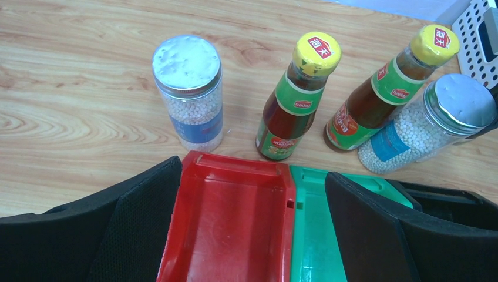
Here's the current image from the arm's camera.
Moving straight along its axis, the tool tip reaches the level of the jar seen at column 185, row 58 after 0.106 m.
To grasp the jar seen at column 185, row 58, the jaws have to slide left.
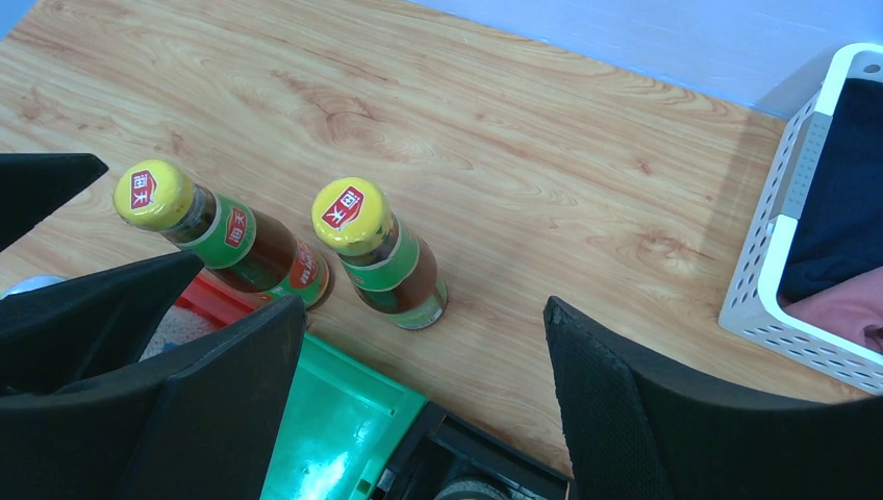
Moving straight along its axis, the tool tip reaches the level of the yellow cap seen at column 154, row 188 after 0.069 m.
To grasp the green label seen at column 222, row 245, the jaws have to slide left.
